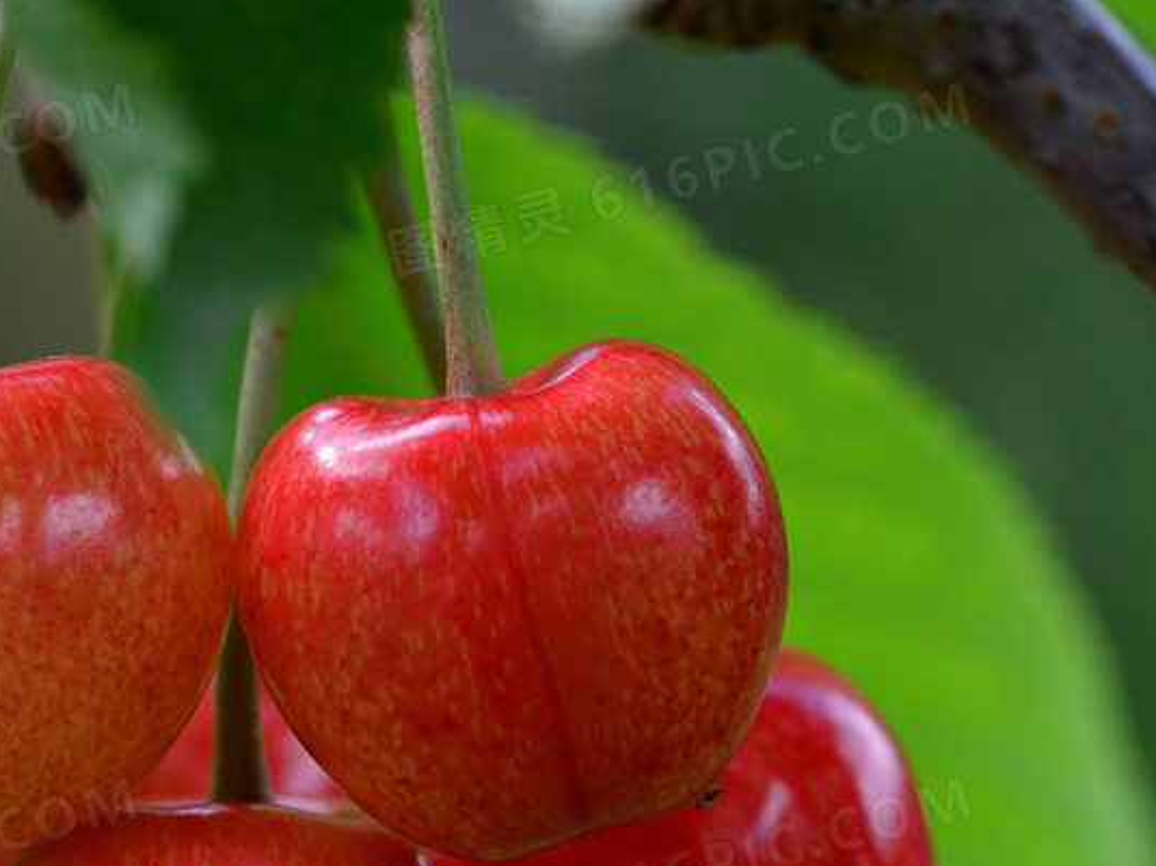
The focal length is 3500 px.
Prompt: Depth estimate for pixel (113, 484), please. I need it in metres. Just the number.
Response: 0.132

Prompt: distance camera pixel (982, 694)
I need it in metres. Just the number.
Response: 0.207

Prompt: What is the distance between the camera and the cherry stem seen at (238, 659), in metres? Just the number.
Response: 0.148

Prompt: Which is farther from the spot the photo was taken from, the red cherry seen at (519, 597) or pixel (253, 201)?
Response: red cherry seen at (519, 597)

Prompt: Estimate depth: the cherry cluster seen at (390, 815). I need it in metres. Just the number.
Response: 0.135

